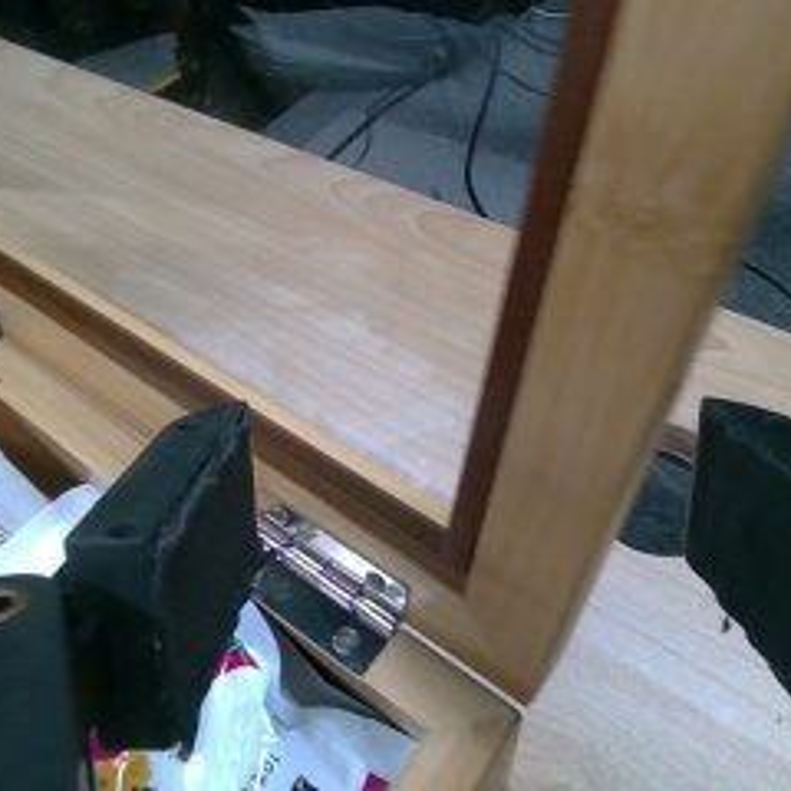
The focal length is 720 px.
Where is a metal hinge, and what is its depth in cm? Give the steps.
Position in the image: (331, 594)
Endpoints: (275, 558), (390, 636)
Size in pixels = sqrt((390 - 275)^2 + (636 - 558)^2) = 139 px
Real size ≈ 2.9 cm
Distance = focal length * real size / size in pixels = 720 * 2.9 / 139 = 15.0 cm
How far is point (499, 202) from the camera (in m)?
1.33
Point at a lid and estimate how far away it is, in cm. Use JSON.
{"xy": [453, 354], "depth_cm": 27.2}
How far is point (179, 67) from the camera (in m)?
1.46
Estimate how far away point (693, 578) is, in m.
0.21
